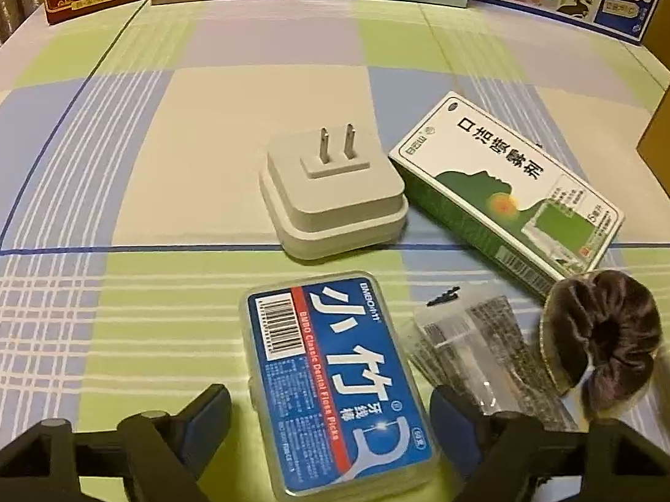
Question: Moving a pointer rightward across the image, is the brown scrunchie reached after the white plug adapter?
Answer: Yes.

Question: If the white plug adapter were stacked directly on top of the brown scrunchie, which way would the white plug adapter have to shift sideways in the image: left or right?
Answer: Right.

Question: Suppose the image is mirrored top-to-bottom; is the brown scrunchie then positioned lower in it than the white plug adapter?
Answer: No.

